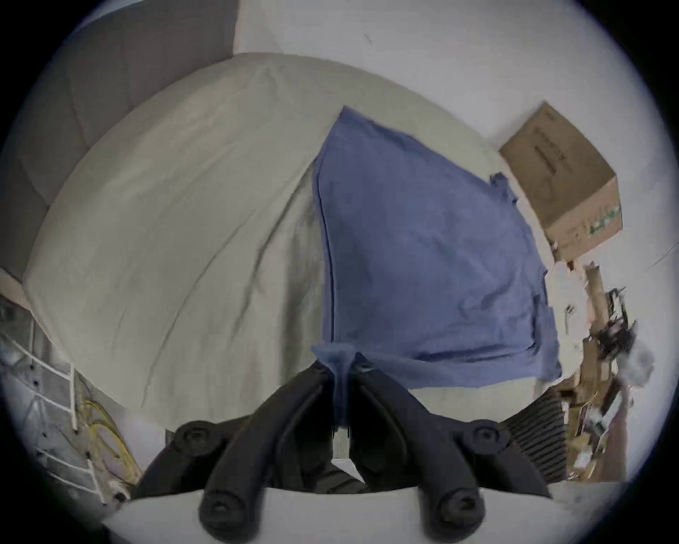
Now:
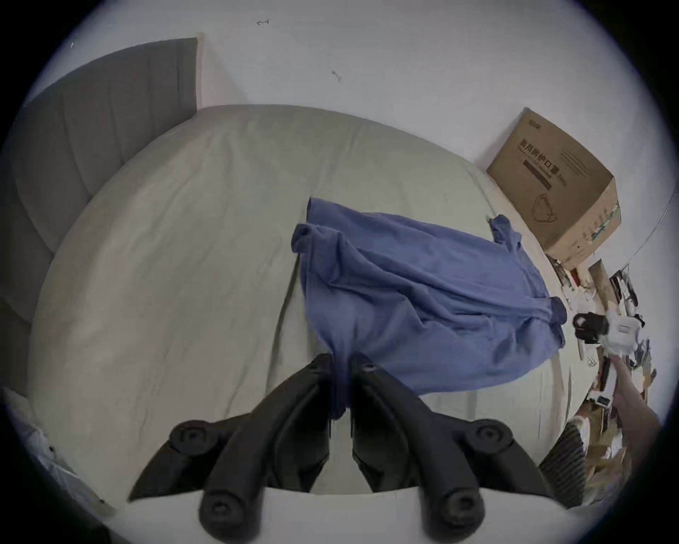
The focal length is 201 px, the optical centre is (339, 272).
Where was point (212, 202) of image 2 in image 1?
[263, 104]
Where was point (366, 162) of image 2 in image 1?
[388, 107]
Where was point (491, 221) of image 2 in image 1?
[492, 176]
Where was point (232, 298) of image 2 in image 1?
[278, 149]
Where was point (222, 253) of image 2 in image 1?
[272, 128]
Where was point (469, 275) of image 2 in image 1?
[465, 192]
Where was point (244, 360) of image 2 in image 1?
[281, 182]
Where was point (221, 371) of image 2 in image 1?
[260, 187]
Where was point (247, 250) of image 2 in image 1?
[292, 129]
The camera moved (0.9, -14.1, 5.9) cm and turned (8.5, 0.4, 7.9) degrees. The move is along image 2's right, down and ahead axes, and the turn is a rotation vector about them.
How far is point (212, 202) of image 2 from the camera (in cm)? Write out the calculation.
In image 1: (263, 104)
Lens distortion: too large to triangulate
Estimated depth ≈ 25.2 cm
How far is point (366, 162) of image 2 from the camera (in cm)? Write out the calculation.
In image 1: (388, 107)
Lens distortion: too large to triangulate
Estimated depth ≈ 42.0 cm
